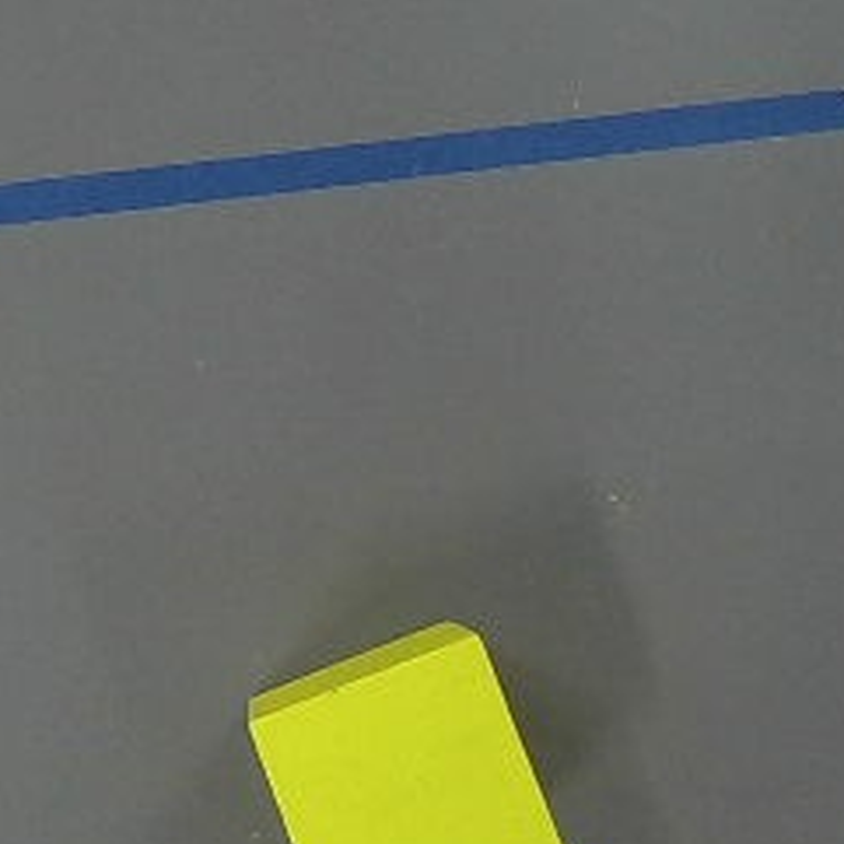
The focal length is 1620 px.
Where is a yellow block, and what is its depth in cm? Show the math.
Location: (397, 768)
Edge pixels: (288, 828), (516, 739)
Size in the image = √((516 − 288)² + (828 − 739)²) = 245 px
True size ≈ 4.9 cm
Distance from the camera = focal length × true size ÷ size in the image = 1620 × 4.9 ÷ 245 = 32.4 cm
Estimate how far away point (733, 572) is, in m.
0.381
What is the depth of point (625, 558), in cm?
38.1
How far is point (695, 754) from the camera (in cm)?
37.6
